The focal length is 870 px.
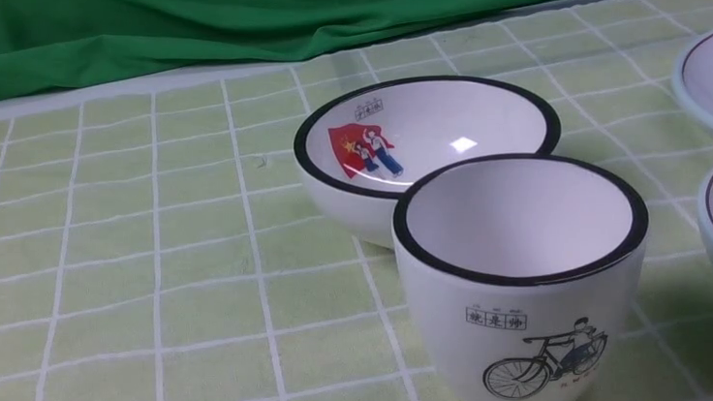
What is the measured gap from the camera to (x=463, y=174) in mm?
308

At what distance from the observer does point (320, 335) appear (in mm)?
357

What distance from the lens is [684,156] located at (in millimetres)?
448

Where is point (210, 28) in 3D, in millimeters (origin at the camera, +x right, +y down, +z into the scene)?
(-102, -120, 616)

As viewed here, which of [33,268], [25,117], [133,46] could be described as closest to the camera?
[33,268]

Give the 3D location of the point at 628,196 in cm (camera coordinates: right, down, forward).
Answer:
(8.4, -0.1, 28.4)

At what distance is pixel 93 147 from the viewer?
52.5 cm

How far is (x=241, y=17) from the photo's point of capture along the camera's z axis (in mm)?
616

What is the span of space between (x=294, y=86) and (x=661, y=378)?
318mm

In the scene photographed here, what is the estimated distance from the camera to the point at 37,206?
0.470 meters

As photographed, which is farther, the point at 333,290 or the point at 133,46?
the point at 133,46

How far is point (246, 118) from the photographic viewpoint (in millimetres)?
536

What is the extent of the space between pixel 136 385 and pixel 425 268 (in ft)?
0.464

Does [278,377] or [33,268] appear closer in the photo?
[278,377]

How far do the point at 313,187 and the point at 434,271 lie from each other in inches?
4.65

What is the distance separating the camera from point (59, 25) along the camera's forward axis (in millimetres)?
617

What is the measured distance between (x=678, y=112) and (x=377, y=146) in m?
0.167

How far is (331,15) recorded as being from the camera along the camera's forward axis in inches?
24.48

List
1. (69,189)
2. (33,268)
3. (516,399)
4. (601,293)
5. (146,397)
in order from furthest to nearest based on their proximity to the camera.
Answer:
(69,189) → (33,268) → (146,397) → (516,399) → (601,293)

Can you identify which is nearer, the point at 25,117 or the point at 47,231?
the point at 47,231

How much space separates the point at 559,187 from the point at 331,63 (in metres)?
0.312

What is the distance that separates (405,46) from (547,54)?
0.305 feet

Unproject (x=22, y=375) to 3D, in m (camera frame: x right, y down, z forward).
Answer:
(-0.139, 0.073, 0.351)
